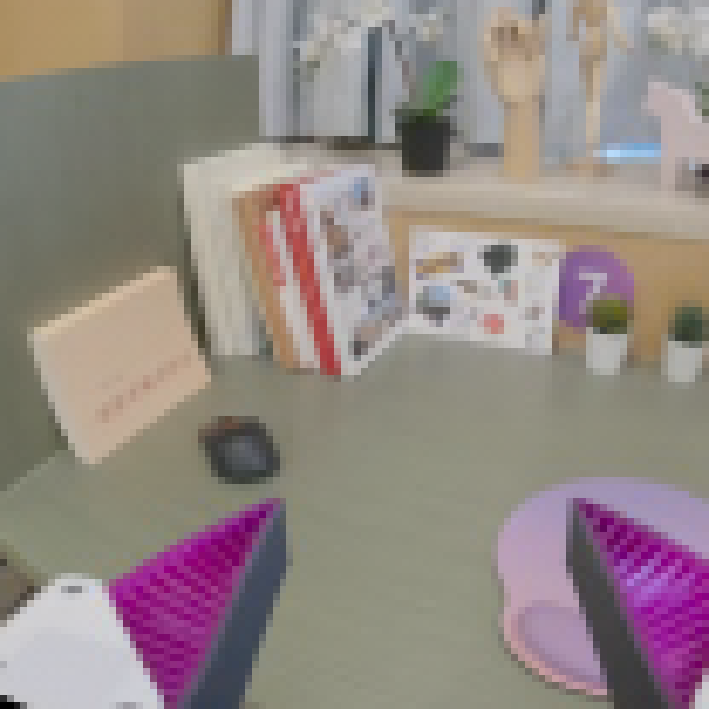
Under 300 mm from the camera, the point at <119, 364>? Yes or no?
No
If I'm looking through this camera, how far away is the pale pink round mat at <548, 589> (mm)?
425
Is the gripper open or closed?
Open
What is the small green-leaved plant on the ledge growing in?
A black pot
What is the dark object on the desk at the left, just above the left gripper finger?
It is a black computer mouse.
Along the viewing direction, how far away is the grey-green table at <405, 541> (mm)?
498
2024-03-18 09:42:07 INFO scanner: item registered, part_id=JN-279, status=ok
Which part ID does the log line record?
JN-279
